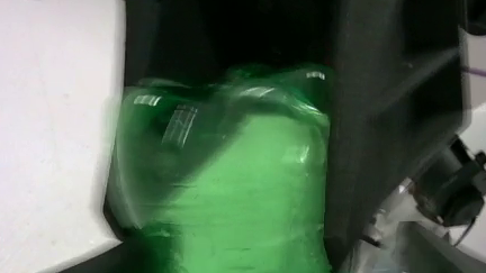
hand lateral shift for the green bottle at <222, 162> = left 1.3 centimeters
